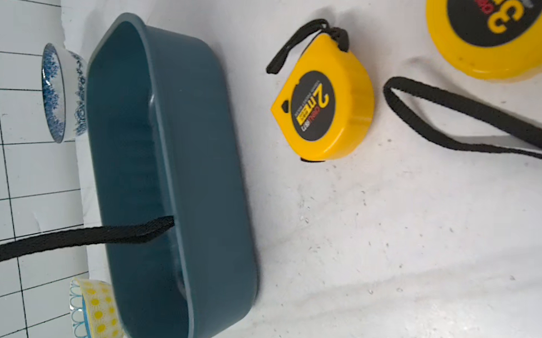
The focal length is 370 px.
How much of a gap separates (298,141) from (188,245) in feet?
0.32

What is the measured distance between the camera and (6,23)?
0.67m

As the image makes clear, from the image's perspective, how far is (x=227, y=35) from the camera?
0.30 meters

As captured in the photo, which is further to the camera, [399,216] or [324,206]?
[324,206]

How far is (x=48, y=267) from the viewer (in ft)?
2.27

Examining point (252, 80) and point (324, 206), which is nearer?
point (324, 206)

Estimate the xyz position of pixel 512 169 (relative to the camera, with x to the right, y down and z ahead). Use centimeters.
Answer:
(10.4, 0.0, 14.7)

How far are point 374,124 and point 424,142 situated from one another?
32 mm

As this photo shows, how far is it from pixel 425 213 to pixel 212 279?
144 millimetres

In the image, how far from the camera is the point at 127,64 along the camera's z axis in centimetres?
36.1

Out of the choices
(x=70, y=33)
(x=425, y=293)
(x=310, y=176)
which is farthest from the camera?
(x=70, y=33)

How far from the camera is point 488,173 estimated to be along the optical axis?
0.15 meters

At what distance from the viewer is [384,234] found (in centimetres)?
20.2

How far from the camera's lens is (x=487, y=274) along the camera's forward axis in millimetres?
160

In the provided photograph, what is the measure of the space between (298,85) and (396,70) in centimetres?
5.4

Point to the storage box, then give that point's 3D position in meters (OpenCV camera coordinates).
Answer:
(203,161), at (-0.045, -0.005, 0.270)

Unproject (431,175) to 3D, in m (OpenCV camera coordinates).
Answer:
(0.080, 0.003, 0.177)

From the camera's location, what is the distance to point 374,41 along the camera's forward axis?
0.643ft
